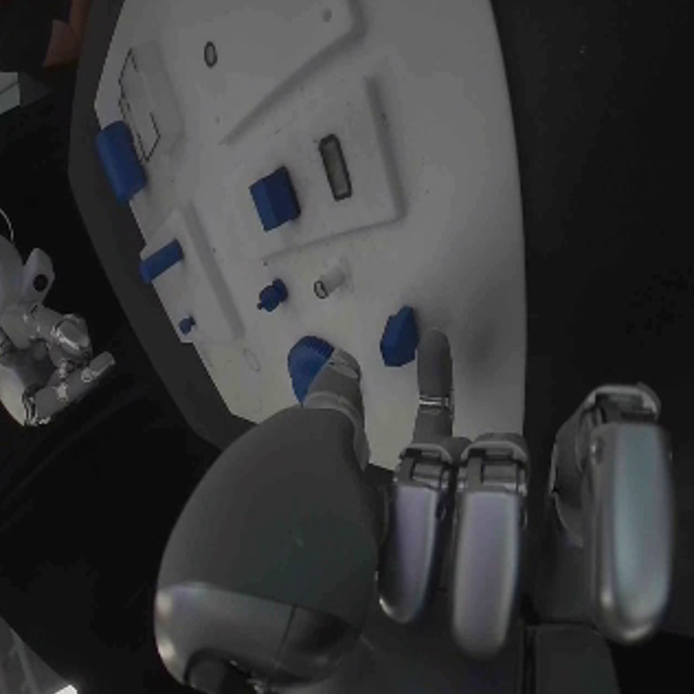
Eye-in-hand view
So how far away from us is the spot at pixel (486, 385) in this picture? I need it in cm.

14.6

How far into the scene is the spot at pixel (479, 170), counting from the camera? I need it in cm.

10.5

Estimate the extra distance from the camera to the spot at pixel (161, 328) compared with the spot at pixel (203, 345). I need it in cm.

9.8

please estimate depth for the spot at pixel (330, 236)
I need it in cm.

16.4

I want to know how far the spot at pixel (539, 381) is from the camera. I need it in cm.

13.0

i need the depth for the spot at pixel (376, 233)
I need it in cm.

14.7

